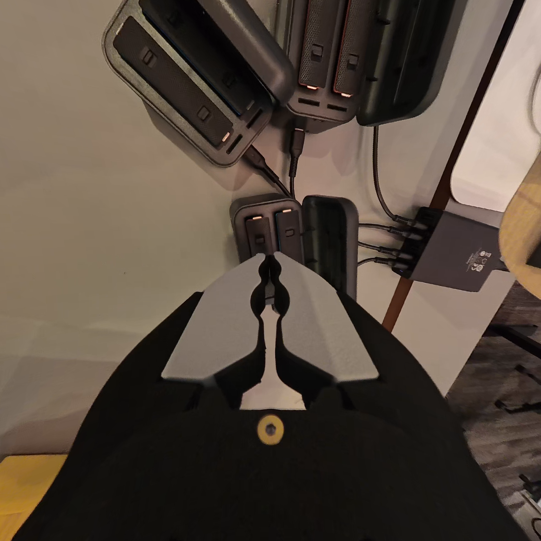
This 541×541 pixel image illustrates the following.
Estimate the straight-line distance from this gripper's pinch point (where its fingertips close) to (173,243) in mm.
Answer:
94

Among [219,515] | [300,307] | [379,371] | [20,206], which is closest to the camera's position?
[219,515]

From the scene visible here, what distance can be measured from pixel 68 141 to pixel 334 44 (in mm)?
173

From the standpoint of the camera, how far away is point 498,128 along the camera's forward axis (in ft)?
0.670

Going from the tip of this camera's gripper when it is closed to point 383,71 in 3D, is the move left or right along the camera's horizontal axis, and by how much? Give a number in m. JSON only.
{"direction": "right", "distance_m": 0.064}

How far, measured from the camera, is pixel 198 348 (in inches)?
2.82

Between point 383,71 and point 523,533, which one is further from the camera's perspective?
point 383,71

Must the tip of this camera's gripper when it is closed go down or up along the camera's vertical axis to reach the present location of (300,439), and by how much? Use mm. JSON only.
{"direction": "down", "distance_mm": 44}

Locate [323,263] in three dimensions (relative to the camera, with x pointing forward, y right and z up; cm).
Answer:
(16.5, 3.8, 0.5)

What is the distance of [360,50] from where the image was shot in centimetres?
11.8

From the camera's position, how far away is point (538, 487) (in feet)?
9.119

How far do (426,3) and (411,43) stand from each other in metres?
0.014

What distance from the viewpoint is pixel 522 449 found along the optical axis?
7.840ft

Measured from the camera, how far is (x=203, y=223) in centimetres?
18.9

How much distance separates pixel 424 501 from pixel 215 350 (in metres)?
0.056

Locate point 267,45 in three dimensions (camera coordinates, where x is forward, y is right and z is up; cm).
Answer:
(8.2, -0.1, 8.1)

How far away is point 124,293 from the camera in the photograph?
197 millimetres

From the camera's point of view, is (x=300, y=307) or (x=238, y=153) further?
(x=238, y=153)

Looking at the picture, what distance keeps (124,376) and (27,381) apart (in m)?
0.246

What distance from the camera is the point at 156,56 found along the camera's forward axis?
0.103m

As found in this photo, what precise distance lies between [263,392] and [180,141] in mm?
276

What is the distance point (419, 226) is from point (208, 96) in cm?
19.9

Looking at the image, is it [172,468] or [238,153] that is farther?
[238,153]

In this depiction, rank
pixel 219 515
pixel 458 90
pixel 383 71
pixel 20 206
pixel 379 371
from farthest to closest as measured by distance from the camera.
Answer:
pixel 458 90
pixel 20 206
pixel 383 71
pixel 379 371
pixel 219 515

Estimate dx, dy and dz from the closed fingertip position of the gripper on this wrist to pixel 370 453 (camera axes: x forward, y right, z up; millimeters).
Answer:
(-98, 20, -46)

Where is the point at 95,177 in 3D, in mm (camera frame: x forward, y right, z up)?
(161, -124, 66)

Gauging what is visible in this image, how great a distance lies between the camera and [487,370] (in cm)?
161.9
